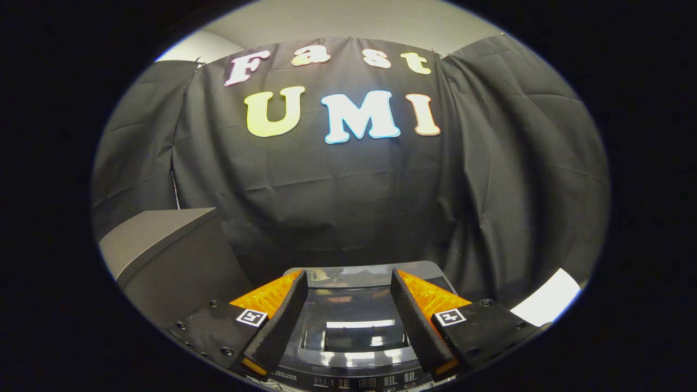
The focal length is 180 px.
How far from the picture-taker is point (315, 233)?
0.881 metres

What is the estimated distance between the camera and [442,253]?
1.068 metres

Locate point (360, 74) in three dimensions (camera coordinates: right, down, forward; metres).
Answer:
(0.041, -0.818, 0.731)

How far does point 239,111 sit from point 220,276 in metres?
0.920

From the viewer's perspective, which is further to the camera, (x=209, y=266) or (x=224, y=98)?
(x=224, y=98)

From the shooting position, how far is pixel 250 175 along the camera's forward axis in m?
0.769

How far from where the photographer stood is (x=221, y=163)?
0.715 meters

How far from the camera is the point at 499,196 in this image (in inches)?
25.35

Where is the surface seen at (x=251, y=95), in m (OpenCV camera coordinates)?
(-0.555, -0.681, 0.675)

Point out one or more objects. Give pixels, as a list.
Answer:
- washing machine (354, 320)

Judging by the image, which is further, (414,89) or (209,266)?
(414,89)

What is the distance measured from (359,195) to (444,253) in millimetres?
759

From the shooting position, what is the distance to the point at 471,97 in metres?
0.681

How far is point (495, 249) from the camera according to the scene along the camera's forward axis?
64.4 centimetres

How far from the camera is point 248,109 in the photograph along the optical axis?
2.275ft

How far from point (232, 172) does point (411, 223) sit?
1.012m

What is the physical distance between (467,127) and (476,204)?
0.487 m
